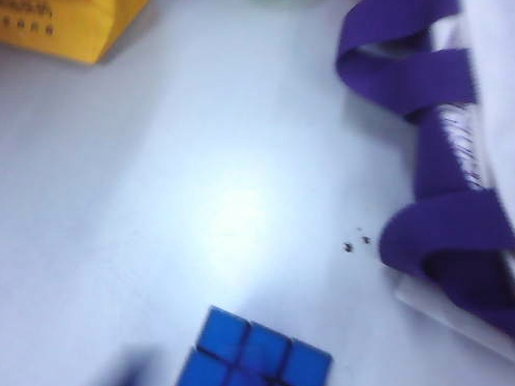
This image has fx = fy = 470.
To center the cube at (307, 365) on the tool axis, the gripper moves 36 millimetres to the right and 92 millimetres down.
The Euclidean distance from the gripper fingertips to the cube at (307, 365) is 117 millimetres.
